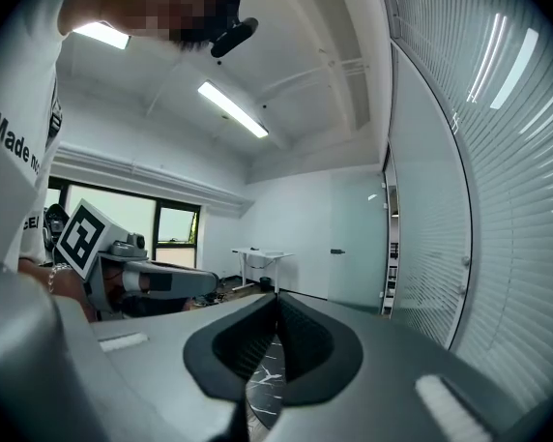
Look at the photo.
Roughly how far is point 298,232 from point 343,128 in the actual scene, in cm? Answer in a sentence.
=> As the crow flies, point 298,232 to point 343,128 is 234 cm.
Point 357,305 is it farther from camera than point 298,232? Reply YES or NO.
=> NO.
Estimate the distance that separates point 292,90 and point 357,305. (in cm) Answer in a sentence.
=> As the crow flies, point 292,90 to point 357,305 is 338 cm.
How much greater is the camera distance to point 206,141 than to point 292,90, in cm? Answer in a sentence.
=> The offset in depth of point 206,141 relative to point 292,90 is 118 cm.
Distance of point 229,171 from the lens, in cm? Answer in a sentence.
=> The scene depth at point 229,171 is 336 cm.
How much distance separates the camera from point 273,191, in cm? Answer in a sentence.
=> The camera is separated from point 273,191 by 327 cm.
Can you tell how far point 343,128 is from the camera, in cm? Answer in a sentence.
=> In this image, the depth of point 343,128 is roughly 252 cm.
